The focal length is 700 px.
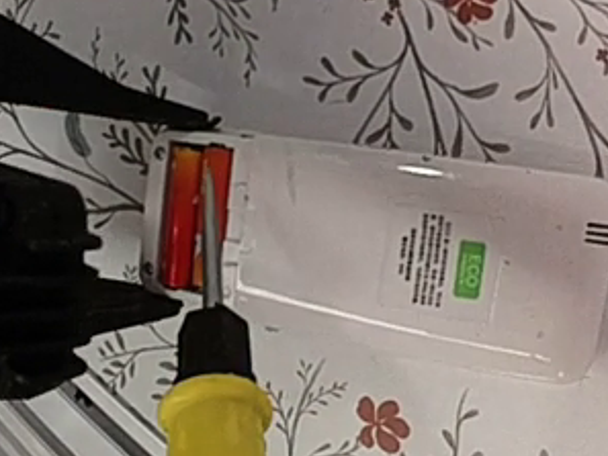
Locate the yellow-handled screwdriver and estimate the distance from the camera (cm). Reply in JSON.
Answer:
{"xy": [218, 444], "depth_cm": 10.0}

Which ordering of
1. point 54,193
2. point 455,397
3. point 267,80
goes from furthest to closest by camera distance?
point 267,80
point 455,397
point 54,193

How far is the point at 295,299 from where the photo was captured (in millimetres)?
194

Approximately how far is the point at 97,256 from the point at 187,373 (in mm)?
167

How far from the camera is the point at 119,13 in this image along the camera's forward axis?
258 mm

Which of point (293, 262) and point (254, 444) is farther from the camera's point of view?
point (293, 262)

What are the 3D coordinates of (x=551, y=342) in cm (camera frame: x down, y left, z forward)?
(2.8, -6.1, 16.3)

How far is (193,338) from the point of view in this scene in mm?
118

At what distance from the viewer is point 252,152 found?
196 millimetres

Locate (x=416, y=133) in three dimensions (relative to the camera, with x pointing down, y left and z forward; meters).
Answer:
(-0.028, -0.034, 0.206)

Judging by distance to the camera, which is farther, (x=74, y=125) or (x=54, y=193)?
(x=74, y=125)

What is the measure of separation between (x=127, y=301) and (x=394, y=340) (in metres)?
0.079

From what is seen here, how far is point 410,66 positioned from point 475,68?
0.068ft

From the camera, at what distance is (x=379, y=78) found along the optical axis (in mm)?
211

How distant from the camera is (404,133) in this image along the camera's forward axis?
0.209 m

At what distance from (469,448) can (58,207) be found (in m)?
0.153

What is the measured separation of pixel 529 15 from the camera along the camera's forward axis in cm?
18.9

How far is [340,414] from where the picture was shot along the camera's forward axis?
0.221m
